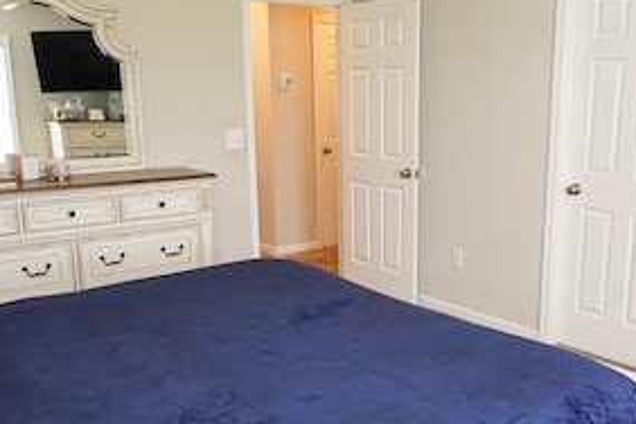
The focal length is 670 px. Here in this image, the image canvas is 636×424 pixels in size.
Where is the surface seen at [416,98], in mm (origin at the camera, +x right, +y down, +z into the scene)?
(626, -702, 4224)

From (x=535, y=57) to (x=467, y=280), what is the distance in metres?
1.41

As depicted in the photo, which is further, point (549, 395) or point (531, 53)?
point (531, 53)

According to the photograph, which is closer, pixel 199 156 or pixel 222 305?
pixel 222 305

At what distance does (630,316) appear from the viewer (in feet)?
11.0

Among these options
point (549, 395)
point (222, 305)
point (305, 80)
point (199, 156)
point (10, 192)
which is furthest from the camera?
point (305, 80)

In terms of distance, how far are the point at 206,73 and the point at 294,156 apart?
1849mm

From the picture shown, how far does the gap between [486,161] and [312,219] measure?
8.31ft

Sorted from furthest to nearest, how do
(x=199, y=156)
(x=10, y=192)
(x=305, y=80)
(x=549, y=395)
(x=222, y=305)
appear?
(x=305, y=80)
(x=199, y=156)
(x=10, y=192)
(x=222, y=305)
(x=549, y=395)

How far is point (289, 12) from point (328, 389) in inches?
182

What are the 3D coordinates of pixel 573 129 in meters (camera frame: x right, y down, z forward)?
(1.37, -0.43, 3.51)

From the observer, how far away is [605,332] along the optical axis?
349cm

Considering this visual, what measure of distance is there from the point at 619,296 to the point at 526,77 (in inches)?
50.5

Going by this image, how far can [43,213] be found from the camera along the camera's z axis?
11.3ft

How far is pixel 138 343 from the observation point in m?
2.08

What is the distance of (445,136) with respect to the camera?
4204 millimetres

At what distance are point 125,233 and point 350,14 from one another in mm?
2126

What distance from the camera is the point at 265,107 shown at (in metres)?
5.90

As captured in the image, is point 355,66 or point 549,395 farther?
point 355,66

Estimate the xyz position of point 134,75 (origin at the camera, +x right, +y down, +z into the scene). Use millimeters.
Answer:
(-1026, -763, 4006)

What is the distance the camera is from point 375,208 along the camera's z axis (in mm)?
4696

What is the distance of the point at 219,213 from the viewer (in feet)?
14.5

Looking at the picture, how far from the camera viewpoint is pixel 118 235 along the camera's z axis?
3672 mm
